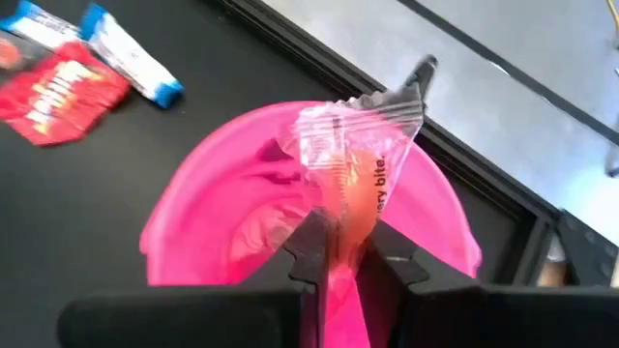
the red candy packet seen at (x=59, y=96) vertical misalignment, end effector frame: Up: 1 inch.
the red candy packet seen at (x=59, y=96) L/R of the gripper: Left.
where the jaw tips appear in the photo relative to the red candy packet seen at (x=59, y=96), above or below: Below.
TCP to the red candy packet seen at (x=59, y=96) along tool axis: 6 inches.
